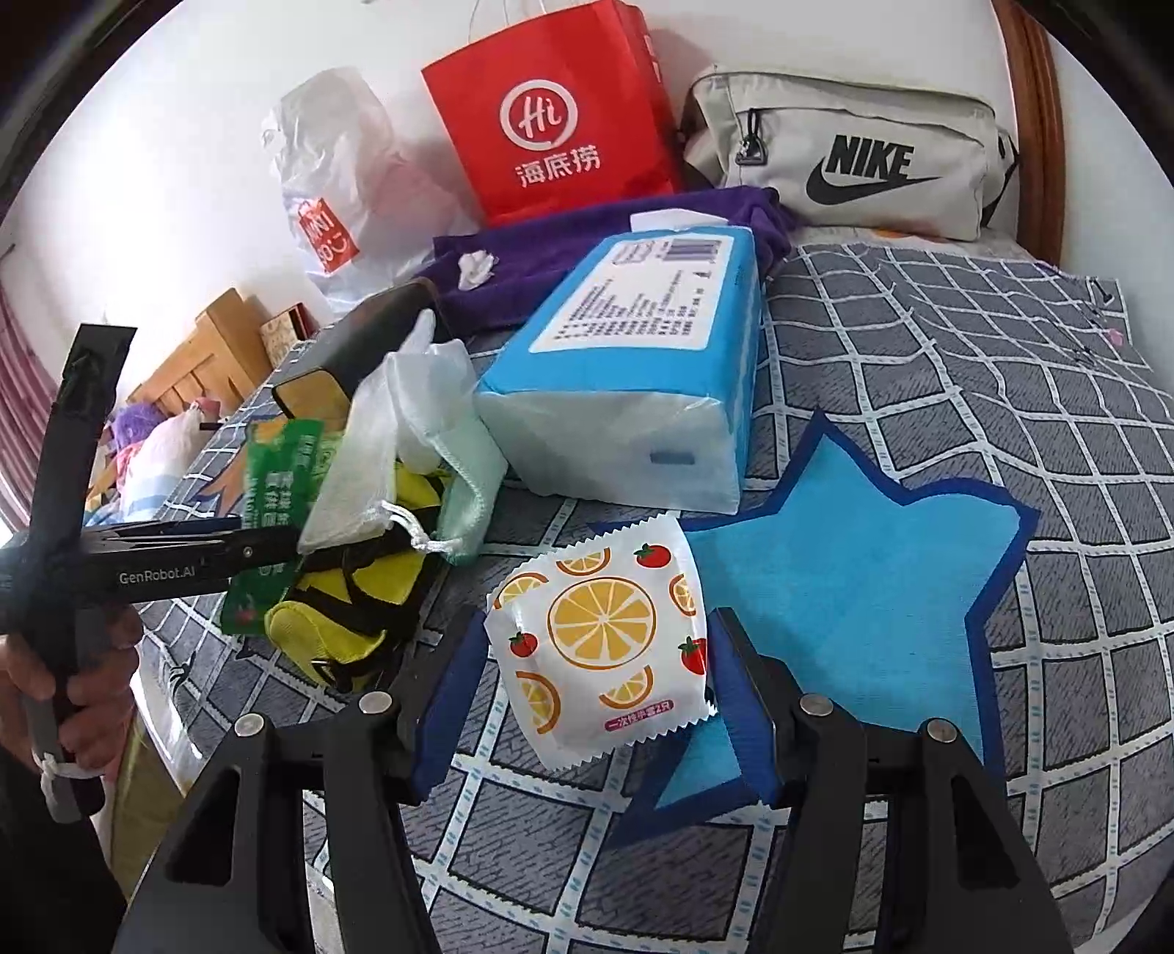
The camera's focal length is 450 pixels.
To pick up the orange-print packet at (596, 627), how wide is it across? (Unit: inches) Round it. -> 2
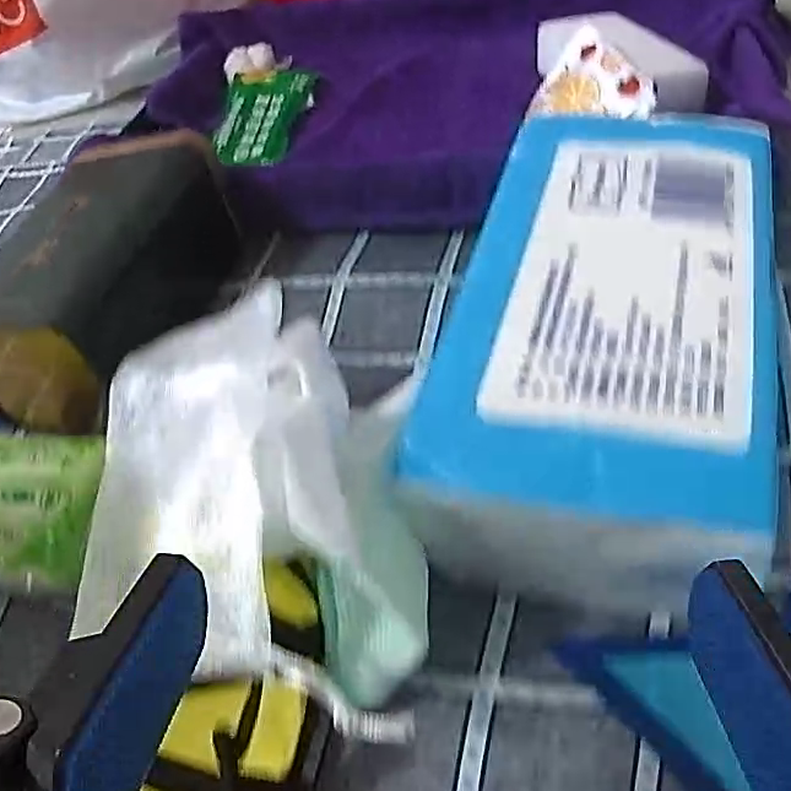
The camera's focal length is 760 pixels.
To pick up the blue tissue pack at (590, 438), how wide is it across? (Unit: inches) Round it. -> 3
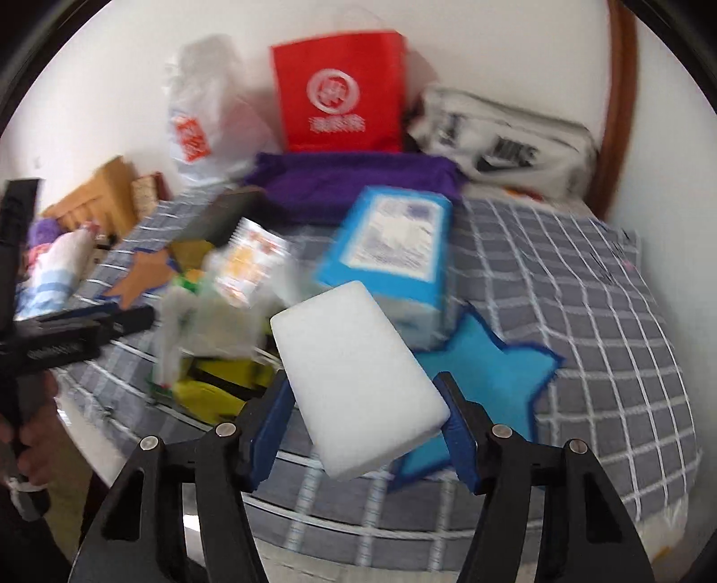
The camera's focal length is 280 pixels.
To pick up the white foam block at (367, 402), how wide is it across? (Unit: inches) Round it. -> 2
